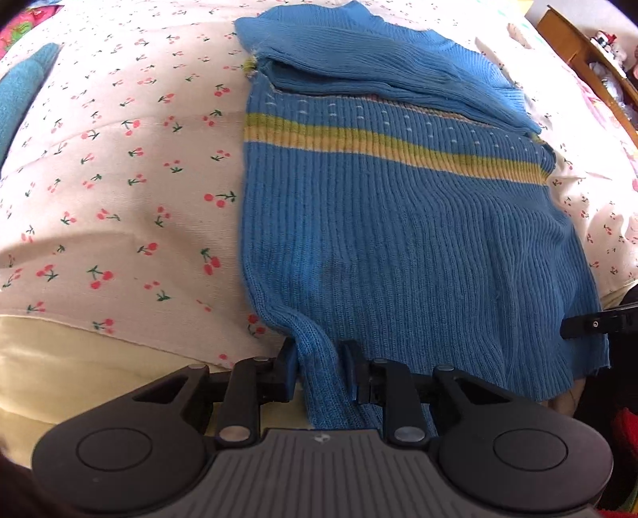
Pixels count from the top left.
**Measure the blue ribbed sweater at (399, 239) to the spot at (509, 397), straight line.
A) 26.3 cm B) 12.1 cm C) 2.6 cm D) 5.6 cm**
B)

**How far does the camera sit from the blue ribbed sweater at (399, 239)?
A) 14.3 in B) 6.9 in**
B)

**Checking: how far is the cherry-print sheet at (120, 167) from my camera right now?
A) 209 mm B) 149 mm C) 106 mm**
B)

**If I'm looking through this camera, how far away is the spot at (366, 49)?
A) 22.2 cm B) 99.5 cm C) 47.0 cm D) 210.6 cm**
A)

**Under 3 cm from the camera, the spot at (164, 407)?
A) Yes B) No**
B)

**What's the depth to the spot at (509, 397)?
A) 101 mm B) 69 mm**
B)

